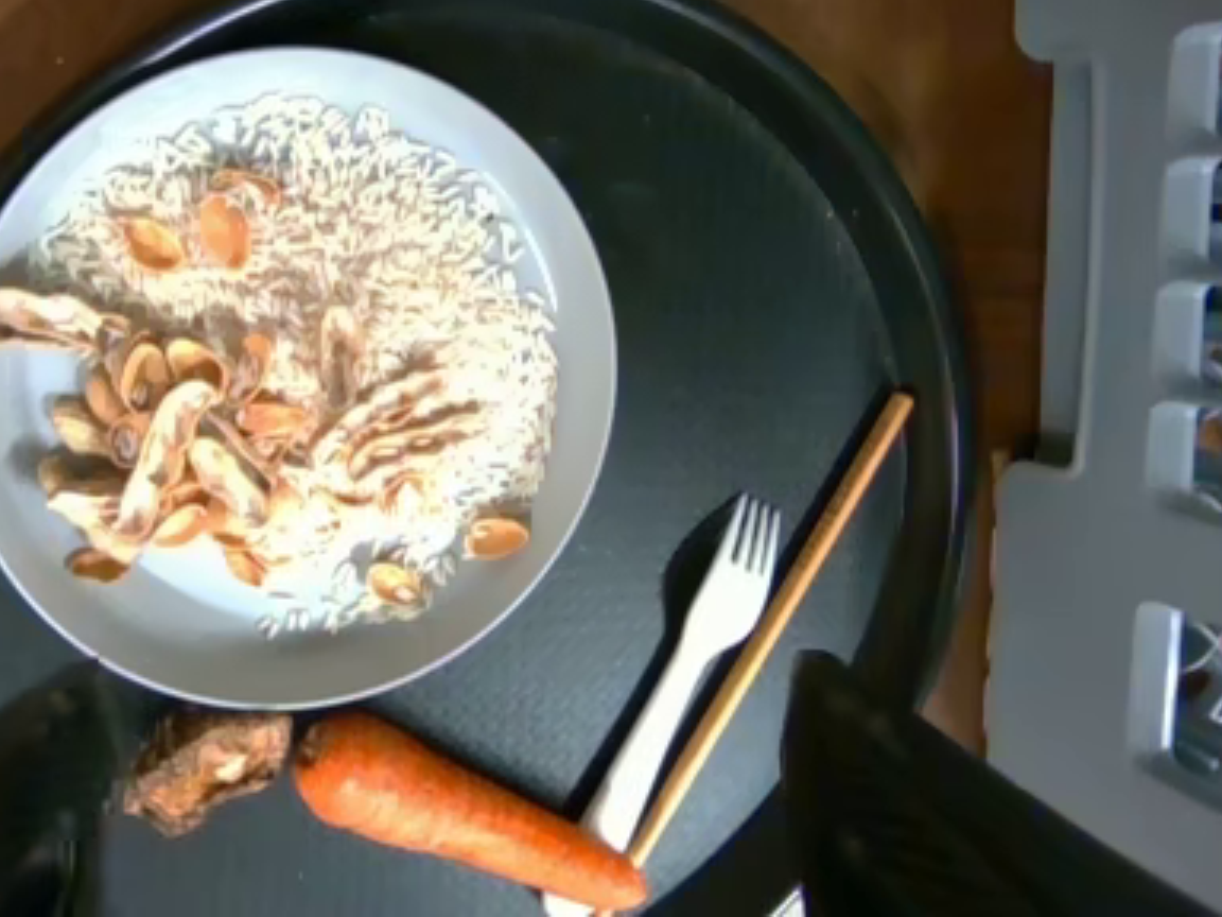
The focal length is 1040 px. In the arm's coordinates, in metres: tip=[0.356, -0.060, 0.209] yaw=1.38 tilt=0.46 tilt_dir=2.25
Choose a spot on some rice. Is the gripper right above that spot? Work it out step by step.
Rice: at (386, 243)
Going straight down, the gripper lands at: (235, 392)
Error right in the image ≈ 0.044 m
Error up in the image ≈ 0.040 m
Image right, in the arm's axes = (cos(yaw), sin(yaw)) = (cos(1.38), sin(1.38)) = (0.190, 0.982)
Image up, in the arm's axes = (-sin(yaw), cos(yaw)) = (-0.982, 0.190)
Move = error right * image right + error up * image up = 0.044 * (0.190, 0.982) + 0.040 * (-0.982, 0.190) = (-0.031, 0.051) m
New position = tip + move = (0.356, -0.060) + (-0.031, 0.051) = (0.325, -0.009) m
Length of the move = sqrt((-0.031)^2 + 0.051^2) = 0.060 m
Lined up (within 0.02 m)? 0.060 >= 0.02, so no
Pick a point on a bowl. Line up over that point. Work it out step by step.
Bowl: at (170, 625)
Going straight down, the gripper lands at: (235, 392)
Error right in the image ≈ -0.018 m
Error up in the image ≈ -0.071 m
Image right, in the arm's axes = (cos(yaw), sin(yaw)) = (cos(1.38), sin(1.38)) = (0.190, 0.982)
Image up, in the arm's axes = (-sin(yaw), cos(yaw)) = (-0.982, 0.190)
Move = error right * image right + error up * image up = -0.018 * (0.190, 0.982) + (-0.071) * (-0.982, 0.190) = (0.066, -0.031) m
New position = tip + move = (0.356, -0.060) + (0.066, -0.031) = (0.422, -0.091) m
Length of the move = sqrt(0.066^2 + (-0.031)^2) = 0.073 m
Already lined up (within 0.02 m)? 0.073 >= 0.02, so no
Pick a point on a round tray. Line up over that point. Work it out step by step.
Round tray: at (720, 167)
Going straight down, the gripper lands at: (235, 392)
Error right in the image ≈ 0.161 m
Error up in the image ≈ 0.066 m
Image right, in the arm's axes = (cos(yaw), sin(yaw)) = (cos(1.38), sin(1.38)) = (0.190, 0.982)
Image up, in the arm's axes = (-sin(yaw), cos(yaw)) = (-0.982, 0.190)
Move = error right * image right + error up * image up = 0.161 * (0.190, 0.982) + 0.066 * (-0.982, 0.190) = (-0.034, 0.171) m
New position = tip + move = (0.356, -0.060) + (-0.034, 0.171) = (0.322, 0.111) m
Length of the move = sqrt((-0.034)^2 + 0.171^2) = 0.174 m
Already lined up (within 0.02 m)? 0.174 >= 0.02, so no
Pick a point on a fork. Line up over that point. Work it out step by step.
Fork: at (733, 587)
Going straight down, the gripper lands at: (235, 392)
Error right in the image ≈ 0.169 m
Error up in the image ≈ -0.076 m
Image right, in the arm's axes = (cos(yaw), sin(yaw)) = (cos(1.38), sin(1.38)) = (0.190, 0.982)
Image up, in the arm's axes = (-sin(yaw), cos(yaw)) = (-0.982, 0.190)
Move = error right * image right + error up * image up = 0.169 * (0.190, 0.982) + (-0.076) * (-0.982, 0.190) = (0.107, 0.152) m
New position = tip + move = (0.356, -0.060) + (0.107, 0.152) = (0.463, 0.092) m
Length of the move = sqrt(0.107^2 + 0.152^2) = 0.186 m
Already lined up (within 0.02 m)? 0.186 >= 0.02, so no
